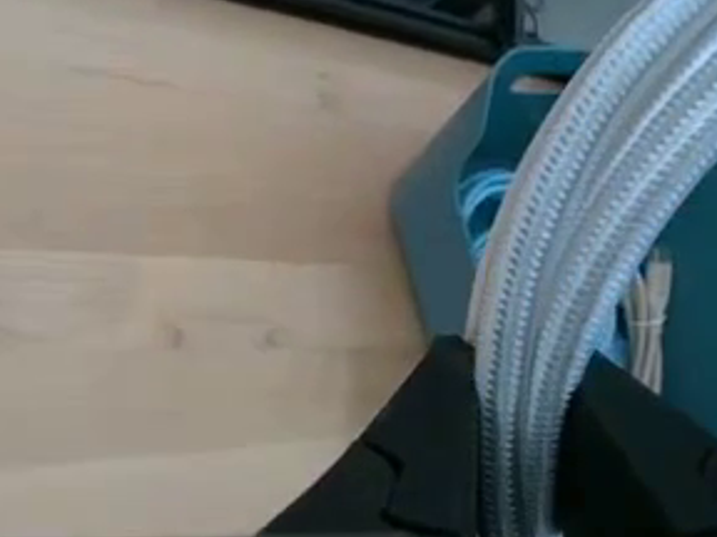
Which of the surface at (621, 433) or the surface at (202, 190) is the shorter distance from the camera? the surface at (621, 433)
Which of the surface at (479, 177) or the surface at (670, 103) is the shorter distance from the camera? the surface at (670, 103)
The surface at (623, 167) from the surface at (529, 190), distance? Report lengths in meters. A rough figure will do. about 0.01m
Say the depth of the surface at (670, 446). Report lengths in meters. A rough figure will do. about 0.07m
